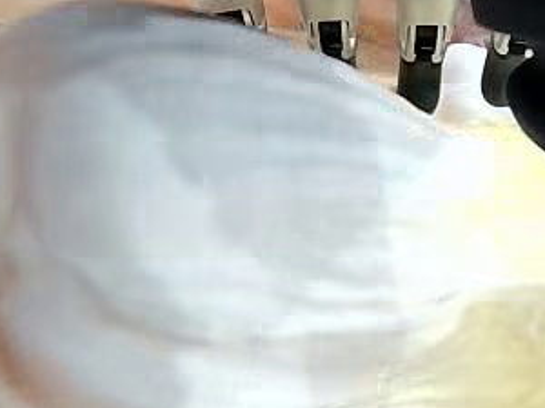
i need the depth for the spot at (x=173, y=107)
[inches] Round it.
5 inches
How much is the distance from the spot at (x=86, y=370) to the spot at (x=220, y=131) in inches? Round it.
2 inches
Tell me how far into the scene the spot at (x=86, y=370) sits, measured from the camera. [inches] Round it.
5 inches
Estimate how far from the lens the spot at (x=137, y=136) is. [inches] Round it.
4 inches
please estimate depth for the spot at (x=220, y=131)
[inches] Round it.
5 inches
